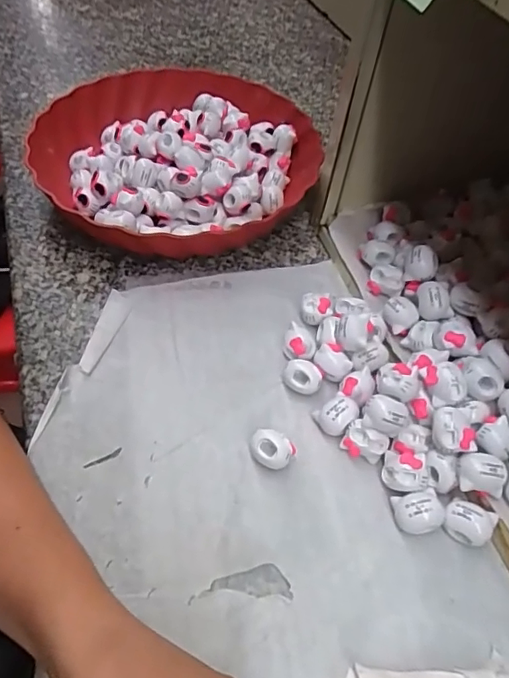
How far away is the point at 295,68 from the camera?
65.9 centimetres

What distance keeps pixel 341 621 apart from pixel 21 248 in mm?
351

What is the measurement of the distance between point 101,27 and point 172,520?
0.688m

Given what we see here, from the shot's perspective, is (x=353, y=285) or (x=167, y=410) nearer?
(x=167, y=410)

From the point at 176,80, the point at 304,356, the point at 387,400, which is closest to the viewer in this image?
the point at 387,400

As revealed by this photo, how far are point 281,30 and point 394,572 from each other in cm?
70.4

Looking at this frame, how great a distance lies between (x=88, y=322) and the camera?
38.1 centimetres

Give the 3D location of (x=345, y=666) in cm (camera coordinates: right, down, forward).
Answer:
(4.3, 15.6, 25.8)

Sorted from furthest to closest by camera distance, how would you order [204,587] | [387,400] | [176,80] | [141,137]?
[176,80] > [141,137] > [387,400] > [204,587]

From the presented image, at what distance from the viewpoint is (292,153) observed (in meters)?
0.497

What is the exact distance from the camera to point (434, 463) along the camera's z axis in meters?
0.311

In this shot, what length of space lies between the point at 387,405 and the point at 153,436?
0.461 feet

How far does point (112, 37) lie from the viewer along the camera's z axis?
2.238 ft

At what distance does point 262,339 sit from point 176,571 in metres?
0.166

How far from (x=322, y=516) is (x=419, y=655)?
0.078 metres

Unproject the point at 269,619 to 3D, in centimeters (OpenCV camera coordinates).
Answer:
(0.7, 14.0, 26.8)

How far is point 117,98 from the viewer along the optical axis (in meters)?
0.505

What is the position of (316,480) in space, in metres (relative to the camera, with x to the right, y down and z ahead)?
(0.036, 0.084, 0.317)

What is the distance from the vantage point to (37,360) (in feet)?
1.161

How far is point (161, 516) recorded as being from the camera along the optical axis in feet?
0.964

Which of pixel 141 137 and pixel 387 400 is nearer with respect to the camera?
pixel 387 400

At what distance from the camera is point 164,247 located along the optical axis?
0.388 metres

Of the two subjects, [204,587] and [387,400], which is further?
[387,400]
